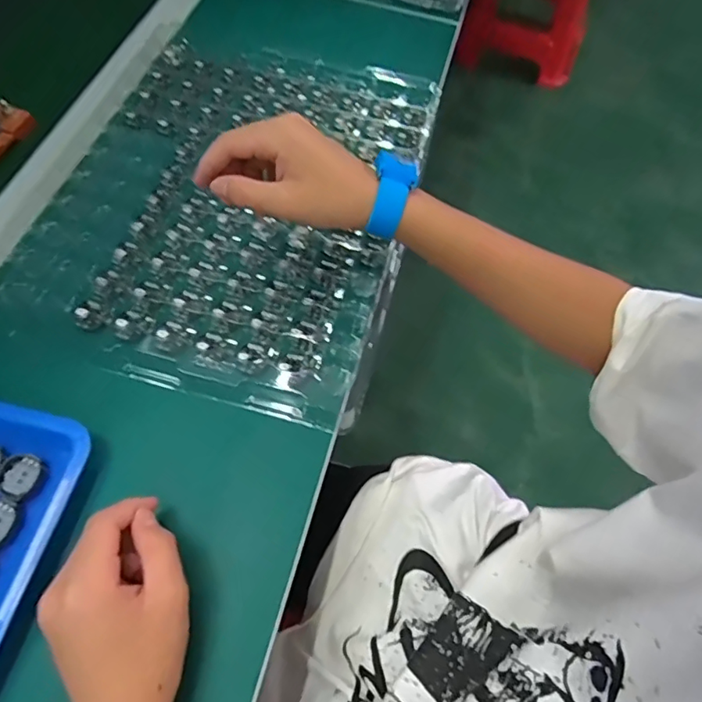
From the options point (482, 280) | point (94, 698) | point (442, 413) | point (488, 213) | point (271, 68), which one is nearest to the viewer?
point (94, 698)

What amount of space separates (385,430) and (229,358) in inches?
28.87

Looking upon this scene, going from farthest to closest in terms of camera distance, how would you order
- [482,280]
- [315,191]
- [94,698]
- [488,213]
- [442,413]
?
[488,213], [442,413], [482,280], [315,191], [94,698]

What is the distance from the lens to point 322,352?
39.2cm

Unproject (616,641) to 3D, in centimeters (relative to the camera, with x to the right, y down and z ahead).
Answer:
(12.1, 13.3, 24.6)

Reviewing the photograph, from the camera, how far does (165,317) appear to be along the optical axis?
1.307 feet

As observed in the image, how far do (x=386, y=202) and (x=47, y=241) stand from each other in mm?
272

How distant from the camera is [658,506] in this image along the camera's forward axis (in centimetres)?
30.5

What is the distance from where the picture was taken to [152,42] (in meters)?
0.508

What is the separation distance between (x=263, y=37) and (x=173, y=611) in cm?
66.0

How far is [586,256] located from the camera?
1.694 metres

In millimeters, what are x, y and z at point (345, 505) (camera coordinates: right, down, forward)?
(-5, 139, 479)

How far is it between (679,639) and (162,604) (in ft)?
0.792

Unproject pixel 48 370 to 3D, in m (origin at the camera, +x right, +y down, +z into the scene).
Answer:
(-0.217, 0.014, 0.377)

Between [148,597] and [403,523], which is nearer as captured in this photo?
[148,597]

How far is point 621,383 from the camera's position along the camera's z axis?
0.357 meters

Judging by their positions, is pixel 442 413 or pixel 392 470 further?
pixel 442 413

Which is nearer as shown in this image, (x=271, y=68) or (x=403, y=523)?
(x=403, y=523)

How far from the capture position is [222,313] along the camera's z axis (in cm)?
40.5

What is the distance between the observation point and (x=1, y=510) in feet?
1.080

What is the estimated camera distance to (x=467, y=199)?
1690 mm

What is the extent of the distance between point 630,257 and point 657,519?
5.129 feet

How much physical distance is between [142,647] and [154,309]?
0.225 metres
